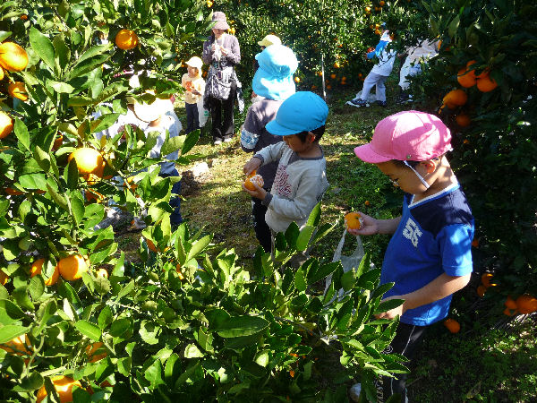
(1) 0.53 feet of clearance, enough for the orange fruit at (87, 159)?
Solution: yes
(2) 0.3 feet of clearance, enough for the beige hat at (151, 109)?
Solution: no
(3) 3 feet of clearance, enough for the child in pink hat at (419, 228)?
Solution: yes
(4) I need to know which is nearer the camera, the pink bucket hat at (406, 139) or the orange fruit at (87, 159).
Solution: the orange fruit
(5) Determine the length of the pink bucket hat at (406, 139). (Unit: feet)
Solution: 0.8 feet
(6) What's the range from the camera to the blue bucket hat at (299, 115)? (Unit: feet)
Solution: 6.7 feet
